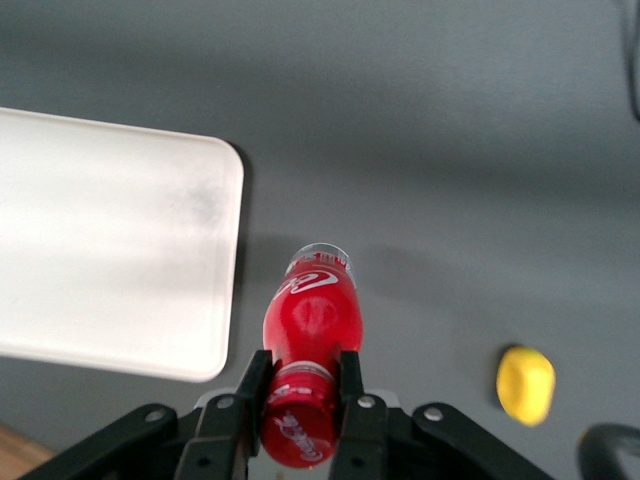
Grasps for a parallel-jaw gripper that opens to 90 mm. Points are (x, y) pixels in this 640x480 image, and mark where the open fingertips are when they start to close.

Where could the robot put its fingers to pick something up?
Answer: [[488, 380], [554, 386]]

